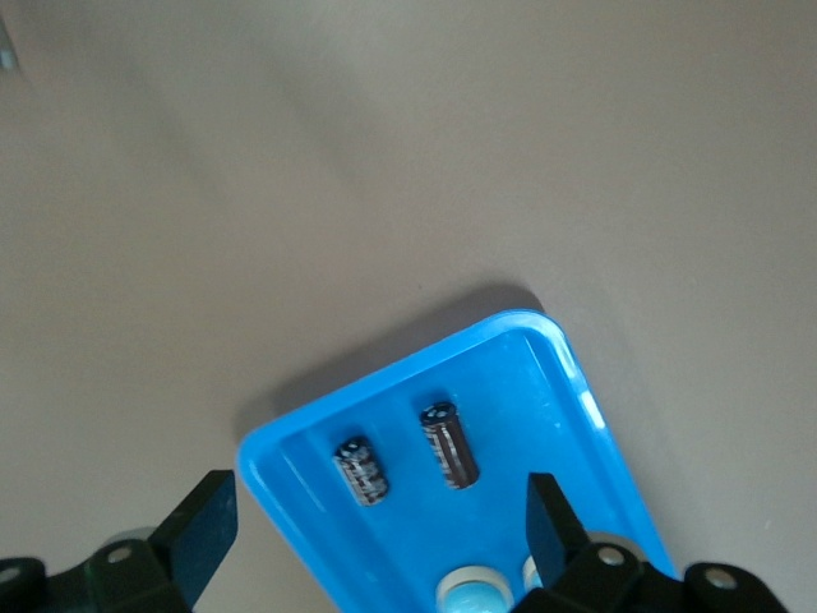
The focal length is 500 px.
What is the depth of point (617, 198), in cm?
33.6
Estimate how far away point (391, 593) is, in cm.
44.1
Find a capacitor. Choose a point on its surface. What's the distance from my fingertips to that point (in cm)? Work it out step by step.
Where the fingertips would meet: at (381, 499), depth ≈ 16.4 cm
Capacitor: at (441, 424), depth ≈ 35.9 cm
Ahead = object depth − fingertip depth = 35.9 − 16.4 = 19.5 cm
Right of the fingertips ≈ 3.1 cm
Down from the fingertips ≈ 1.9 cm
Distance = √(ahead² + right² + down²) = √(19.5² + 3.1² + 1.9²) = 19.8 cm
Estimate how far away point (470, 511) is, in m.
0.42
